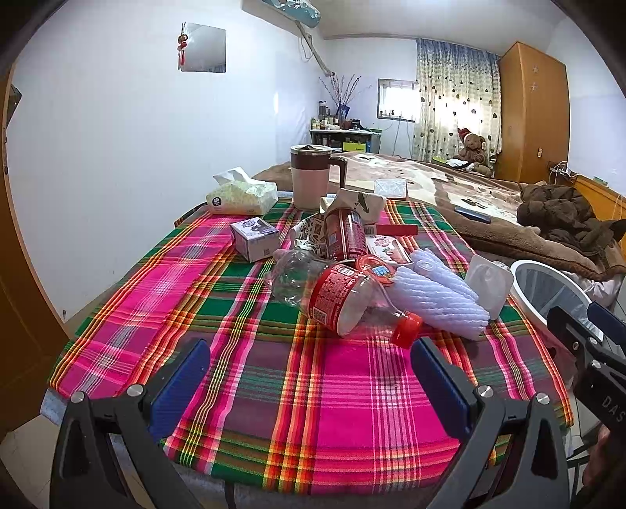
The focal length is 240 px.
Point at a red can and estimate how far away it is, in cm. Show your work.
Pixel: (346, 244)
Edges: (326, 238), (364, 233)
Span in the image = sqrt((364 - 326)^2 + (238 - 233)^2) = 38 px
Actual span: about 4.5 cm
Distance from the camera = focal length * actual span / span in the image = 240 * 4.5 / 38 = 28.4 cm
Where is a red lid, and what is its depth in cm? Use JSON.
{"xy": [409, 325], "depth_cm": 17.1}
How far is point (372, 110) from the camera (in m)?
2.287
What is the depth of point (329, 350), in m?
0.205
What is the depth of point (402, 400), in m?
0.158
